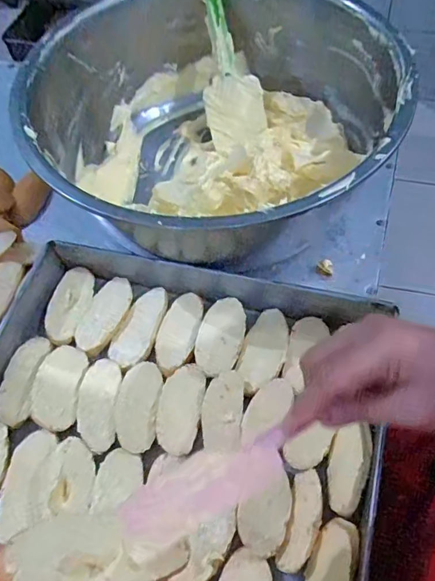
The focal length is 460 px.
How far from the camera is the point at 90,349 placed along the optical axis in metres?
0.458

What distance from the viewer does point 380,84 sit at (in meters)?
0.503

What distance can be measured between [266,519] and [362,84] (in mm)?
475

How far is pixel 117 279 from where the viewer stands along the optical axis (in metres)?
0.504

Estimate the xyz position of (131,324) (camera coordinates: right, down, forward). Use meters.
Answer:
(-0.087, 0.036, 0.474)

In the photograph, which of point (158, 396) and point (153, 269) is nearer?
point (158, 396)

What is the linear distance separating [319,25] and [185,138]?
210 mm

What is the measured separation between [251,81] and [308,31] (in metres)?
0.087

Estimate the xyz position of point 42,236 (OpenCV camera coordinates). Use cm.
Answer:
(-20.3, -6.0, 55.8)

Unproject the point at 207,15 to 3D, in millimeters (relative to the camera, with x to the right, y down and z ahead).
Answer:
(-10, -327, 587)

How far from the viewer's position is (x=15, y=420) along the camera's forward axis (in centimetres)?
42.6

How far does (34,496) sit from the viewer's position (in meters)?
0.380

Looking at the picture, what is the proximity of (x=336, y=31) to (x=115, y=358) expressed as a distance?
1.447ft

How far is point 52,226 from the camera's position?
565mm

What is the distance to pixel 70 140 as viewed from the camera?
54.6cm

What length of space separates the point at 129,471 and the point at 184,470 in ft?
0.161

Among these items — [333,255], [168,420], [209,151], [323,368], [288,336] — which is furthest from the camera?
[209,151]

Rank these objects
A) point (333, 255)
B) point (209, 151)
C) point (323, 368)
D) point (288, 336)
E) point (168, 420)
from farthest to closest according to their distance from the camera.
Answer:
point (209, 151) → point (333, 255) → point (288, 336) → point (168, 420) → point (323, 368)

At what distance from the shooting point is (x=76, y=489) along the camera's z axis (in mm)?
382

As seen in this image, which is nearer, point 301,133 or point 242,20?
point 301,133

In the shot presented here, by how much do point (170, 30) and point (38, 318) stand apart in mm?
403

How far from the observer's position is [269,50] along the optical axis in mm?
626

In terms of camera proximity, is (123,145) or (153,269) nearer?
(153,269)
